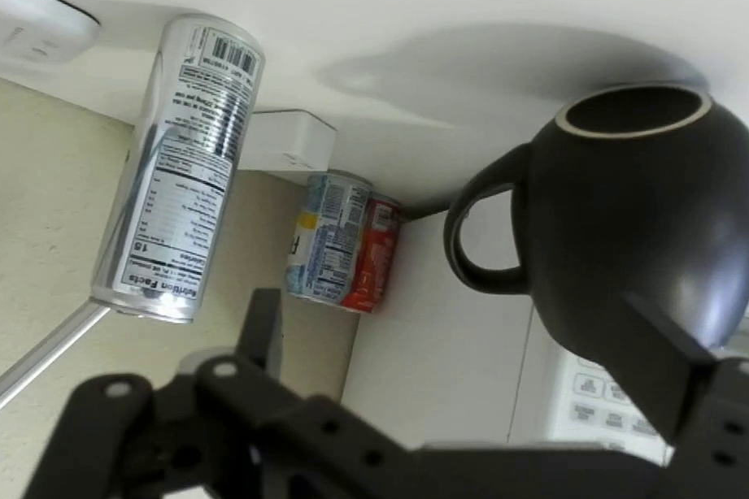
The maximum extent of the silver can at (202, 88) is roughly 151 mm.
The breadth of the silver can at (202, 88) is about 51 mm.
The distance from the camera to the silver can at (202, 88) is 296 mm.
